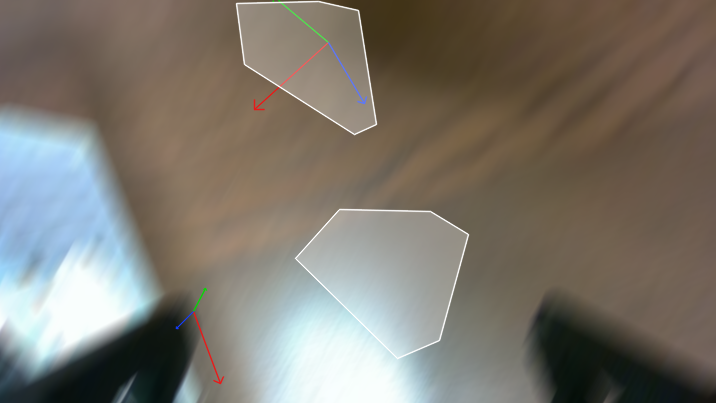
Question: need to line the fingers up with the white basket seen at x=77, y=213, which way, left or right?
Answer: left

